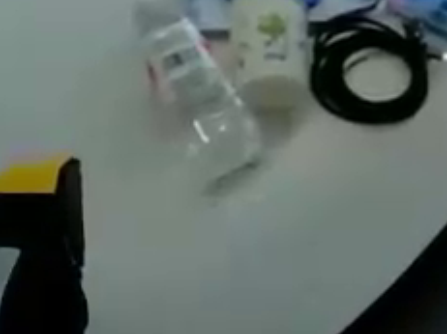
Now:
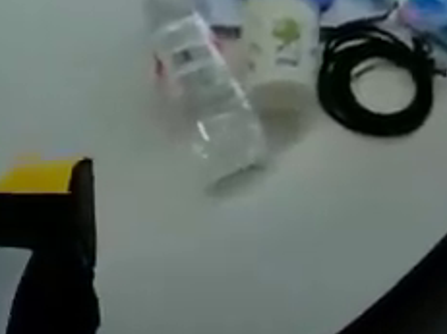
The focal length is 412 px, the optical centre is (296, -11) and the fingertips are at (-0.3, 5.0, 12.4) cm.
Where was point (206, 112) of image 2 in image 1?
[199, 112]
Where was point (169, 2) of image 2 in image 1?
[157, 10]
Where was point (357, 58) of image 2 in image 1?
[348, 51]
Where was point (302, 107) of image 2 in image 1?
[296, 101]
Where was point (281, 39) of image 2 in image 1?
[268, 34]
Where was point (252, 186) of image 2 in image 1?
[249, 184]
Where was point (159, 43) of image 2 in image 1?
[149, 50]
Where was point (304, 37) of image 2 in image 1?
[291, 31]
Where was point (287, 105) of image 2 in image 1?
[281, 101]
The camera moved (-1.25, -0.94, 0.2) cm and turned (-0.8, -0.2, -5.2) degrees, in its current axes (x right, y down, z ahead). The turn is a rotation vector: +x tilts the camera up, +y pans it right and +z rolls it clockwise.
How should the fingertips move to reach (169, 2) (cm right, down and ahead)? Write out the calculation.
Same point in image 1: (157, 10)
Lens distortion: too large to triangulate
Depth by eye ≈ 34.9 cm
Right of the camera ≈ -11.2 cm
Down from the camera ≈ 1.2 cm
Offset = (right, down, depth) - fingertips = (-11.2, 1.2, 34.9) - (-0.3, 5.0, 12.4) = (-10.9, -3.8, 22.5) cm
Would closing now pinch that exact spot? no
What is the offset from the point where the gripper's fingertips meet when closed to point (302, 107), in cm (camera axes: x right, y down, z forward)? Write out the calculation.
Same point in image 1: (296, 101)
Lens distortion: too large to triangulate
Depth by eye ≈ 32.3 cm
Right of the camera ≈ 0.5 cm
Down from the camera ≈ 9.6 cm
Offset = (right, down, depth) - fingertips = (0.5, 9.6, 32.3) - (-0.3, 5.0, 12.4) = (0.8, 4.6, 19.9) cm
Would closing now pinch that exact spot? no
